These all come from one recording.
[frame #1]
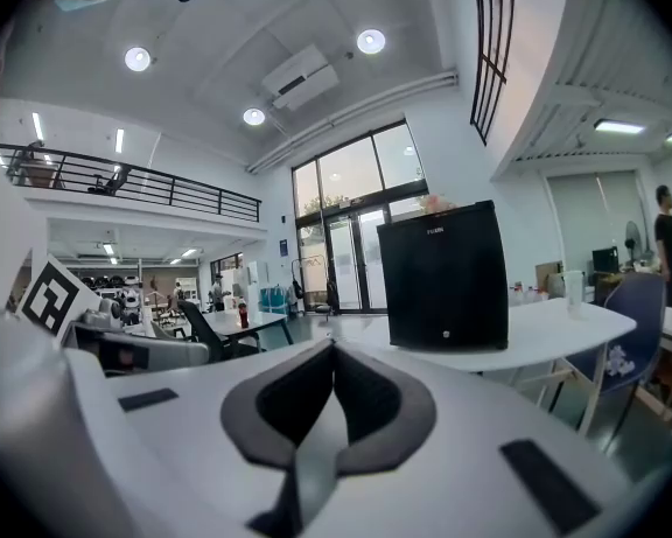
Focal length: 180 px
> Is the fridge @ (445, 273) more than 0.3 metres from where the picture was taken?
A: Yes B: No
A
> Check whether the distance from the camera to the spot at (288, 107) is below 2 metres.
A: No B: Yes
A
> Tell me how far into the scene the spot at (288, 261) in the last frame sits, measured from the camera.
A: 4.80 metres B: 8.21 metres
A
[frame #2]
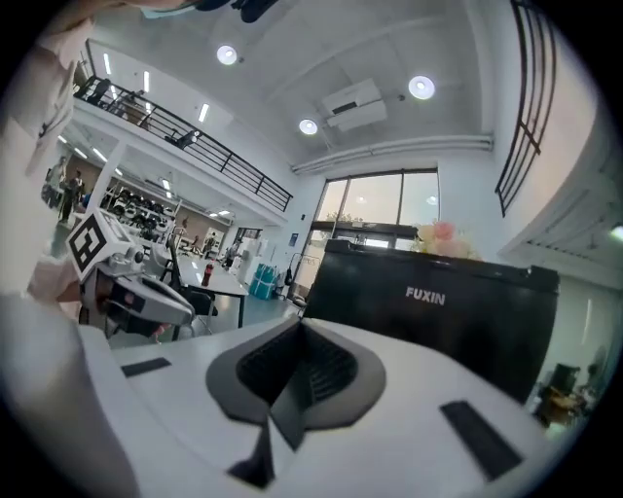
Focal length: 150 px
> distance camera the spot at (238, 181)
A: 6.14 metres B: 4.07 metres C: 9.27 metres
B
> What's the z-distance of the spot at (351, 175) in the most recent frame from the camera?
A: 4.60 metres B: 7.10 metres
A
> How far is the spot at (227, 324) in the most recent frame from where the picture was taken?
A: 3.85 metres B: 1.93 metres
B
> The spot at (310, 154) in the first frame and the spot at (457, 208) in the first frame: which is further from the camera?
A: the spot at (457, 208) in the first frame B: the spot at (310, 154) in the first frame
B
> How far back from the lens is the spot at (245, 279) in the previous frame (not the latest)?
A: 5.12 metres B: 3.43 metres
A
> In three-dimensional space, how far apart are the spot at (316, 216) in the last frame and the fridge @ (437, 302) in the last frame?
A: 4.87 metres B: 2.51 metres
A
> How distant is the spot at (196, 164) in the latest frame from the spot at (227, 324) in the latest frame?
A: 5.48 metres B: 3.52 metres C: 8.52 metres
B
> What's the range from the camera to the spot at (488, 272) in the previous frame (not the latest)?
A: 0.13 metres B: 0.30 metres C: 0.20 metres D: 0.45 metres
D
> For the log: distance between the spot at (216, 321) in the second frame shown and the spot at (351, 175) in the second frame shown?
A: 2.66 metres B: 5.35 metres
B
